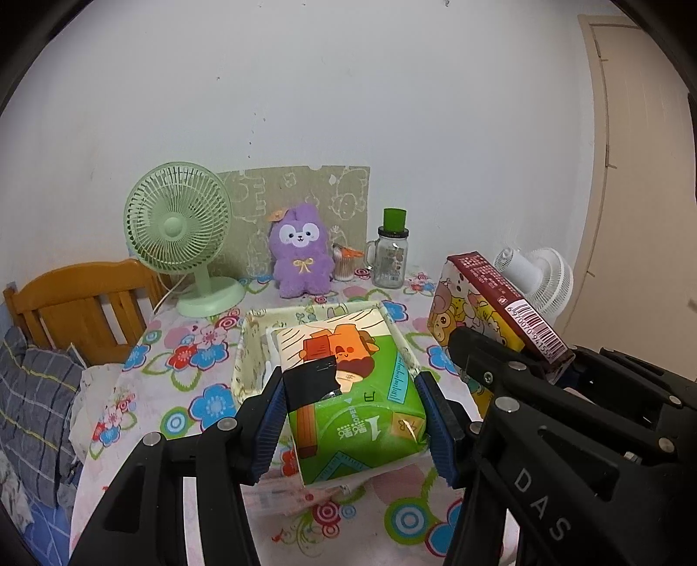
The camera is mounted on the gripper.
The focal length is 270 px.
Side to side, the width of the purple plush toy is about 12.5cm.
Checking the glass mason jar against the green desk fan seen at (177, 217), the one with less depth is the green desk fan.
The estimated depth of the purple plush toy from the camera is 58.2cm.
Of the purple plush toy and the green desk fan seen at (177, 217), the green desk fan is taller.
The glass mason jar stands 13.4cm high.
